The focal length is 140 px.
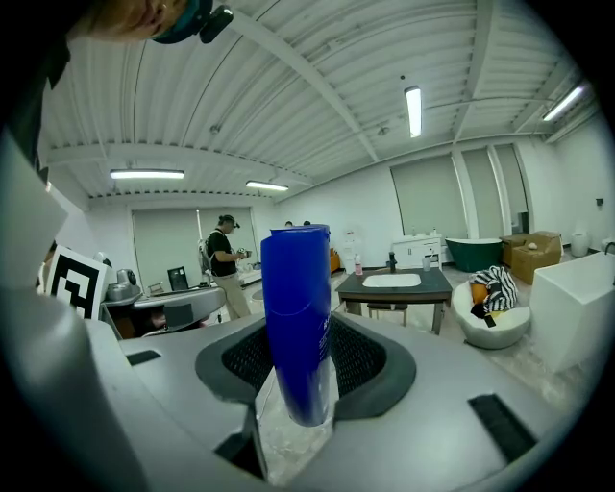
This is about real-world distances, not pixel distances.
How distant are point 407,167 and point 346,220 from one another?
197.6cm

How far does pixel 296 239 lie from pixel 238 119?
2217 mm

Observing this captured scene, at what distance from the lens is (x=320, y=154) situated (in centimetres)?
268.5

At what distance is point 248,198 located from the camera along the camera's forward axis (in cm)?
436.7

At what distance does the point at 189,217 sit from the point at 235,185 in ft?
5.022

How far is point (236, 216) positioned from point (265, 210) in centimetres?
103.4

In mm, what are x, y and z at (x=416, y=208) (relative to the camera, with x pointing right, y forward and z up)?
(2416, 2726, 796)

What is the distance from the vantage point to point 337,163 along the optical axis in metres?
3.225

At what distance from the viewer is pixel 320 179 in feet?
12.470

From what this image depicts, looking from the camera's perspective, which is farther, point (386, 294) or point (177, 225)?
point (177, 225)

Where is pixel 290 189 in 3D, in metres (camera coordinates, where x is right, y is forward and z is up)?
(-0.545, 4.522, 1.759)

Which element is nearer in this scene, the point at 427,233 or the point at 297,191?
the point at 427,233

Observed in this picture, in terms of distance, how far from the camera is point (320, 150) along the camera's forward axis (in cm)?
252.9

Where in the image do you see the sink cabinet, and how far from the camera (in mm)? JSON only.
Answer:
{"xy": [393, 280], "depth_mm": 1076}

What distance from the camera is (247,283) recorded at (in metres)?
3.977

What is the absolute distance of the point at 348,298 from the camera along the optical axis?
1.005 meters

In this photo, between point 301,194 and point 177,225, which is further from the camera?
point 301,194

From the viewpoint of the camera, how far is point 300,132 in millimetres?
1911
